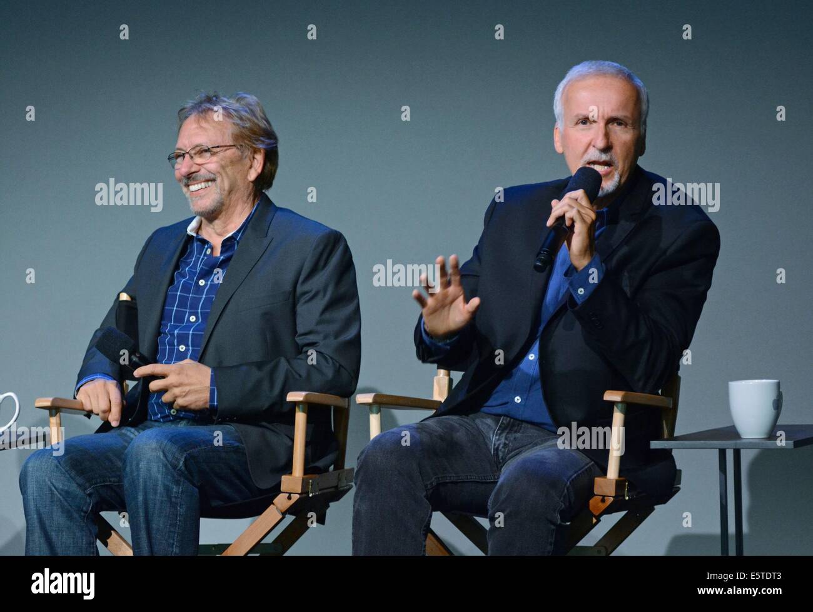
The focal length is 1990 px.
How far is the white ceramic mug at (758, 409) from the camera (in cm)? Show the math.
Edges: (755, 379), (755, 439)
Physical span ≈ 14.1 cm
Span in pixels = 439 - 379 = 60 px
Depth = focal length · physical span / span in pixels = 1990 · 14.1 / 60 = 467.6 cm
